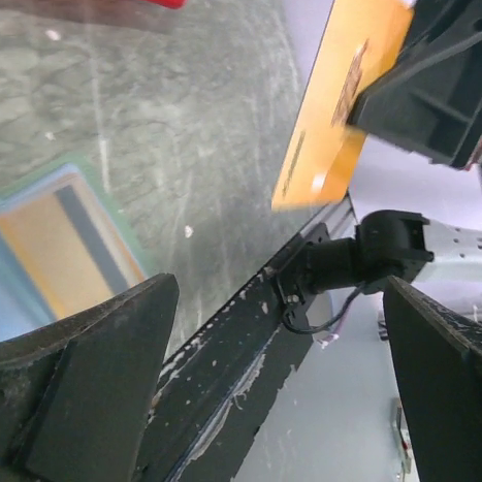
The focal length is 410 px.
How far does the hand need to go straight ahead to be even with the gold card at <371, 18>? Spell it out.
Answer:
Seven centimetres.
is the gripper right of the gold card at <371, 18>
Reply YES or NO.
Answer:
NO.
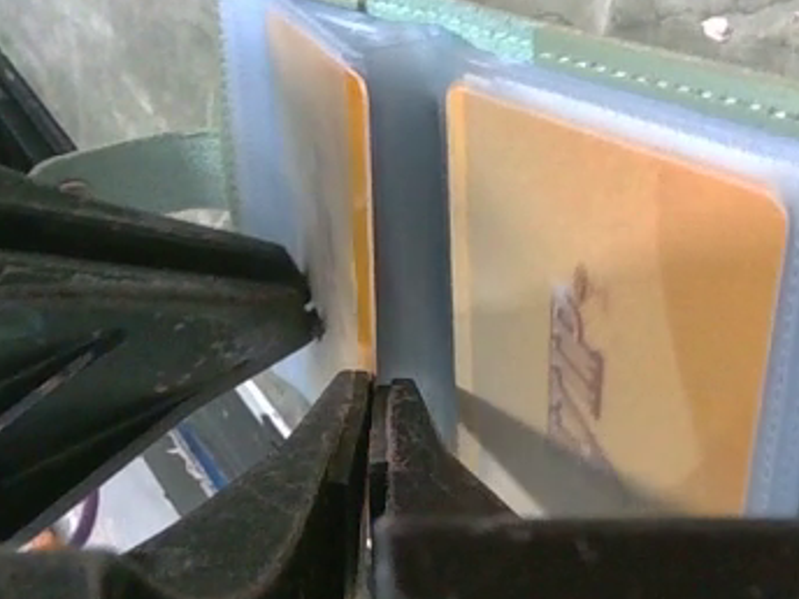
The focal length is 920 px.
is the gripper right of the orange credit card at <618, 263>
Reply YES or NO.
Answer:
NO.
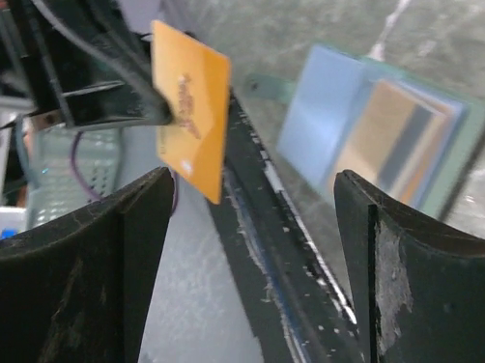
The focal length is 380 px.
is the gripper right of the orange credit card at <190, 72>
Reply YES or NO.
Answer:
YES.
